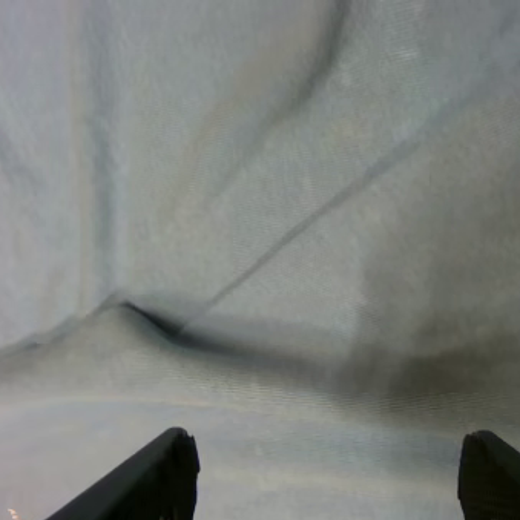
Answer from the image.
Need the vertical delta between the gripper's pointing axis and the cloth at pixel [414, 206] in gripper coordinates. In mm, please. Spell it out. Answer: up by thirty-one millimetres
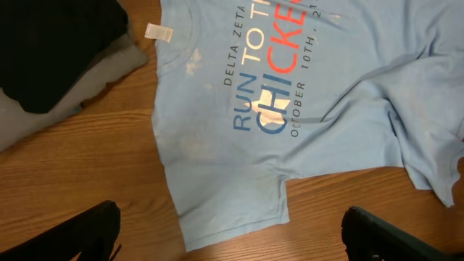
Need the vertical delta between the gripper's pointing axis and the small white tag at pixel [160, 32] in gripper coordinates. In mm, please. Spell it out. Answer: up by forty-five millimetres
